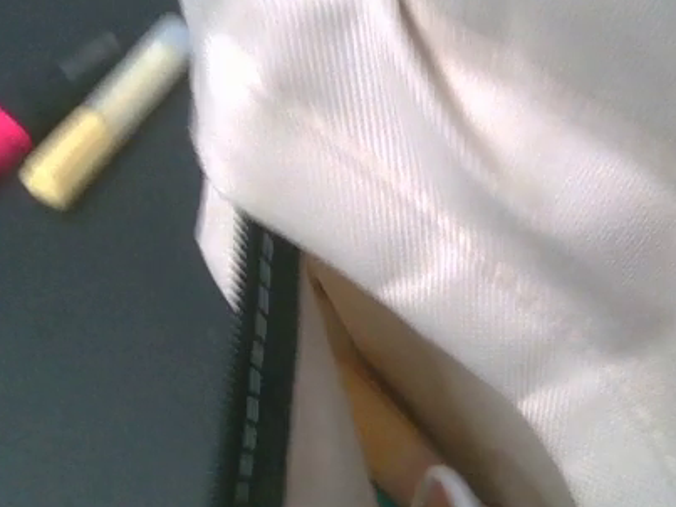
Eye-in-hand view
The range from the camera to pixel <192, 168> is 357 millimeters.
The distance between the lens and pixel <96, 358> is 316 millimeters.
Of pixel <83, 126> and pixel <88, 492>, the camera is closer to pixel <88, 492>.
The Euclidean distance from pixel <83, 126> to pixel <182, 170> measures 50 millimeters.
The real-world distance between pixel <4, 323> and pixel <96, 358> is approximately 44 millimeters.
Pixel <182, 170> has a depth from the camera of 356 millimeters.
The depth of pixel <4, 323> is 321 millimeters.
